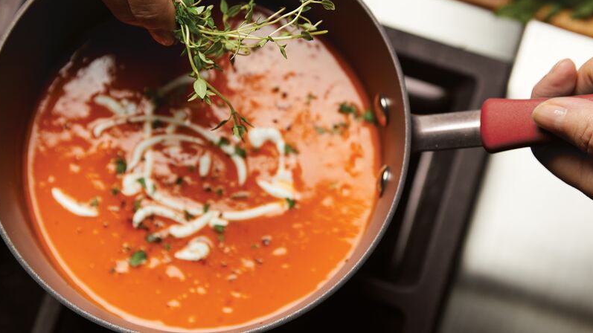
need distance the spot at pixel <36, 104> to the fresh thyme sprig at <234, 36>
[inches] 4.9 in.
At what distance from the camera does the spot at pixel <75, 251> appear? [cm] 48.2 cm.
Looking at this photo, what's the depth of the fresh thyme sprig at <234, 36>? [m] 0.449 m.
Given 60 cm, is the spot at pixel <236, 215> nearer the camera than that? Yes.
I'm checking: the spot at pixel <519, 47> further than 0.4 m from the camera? Yes.
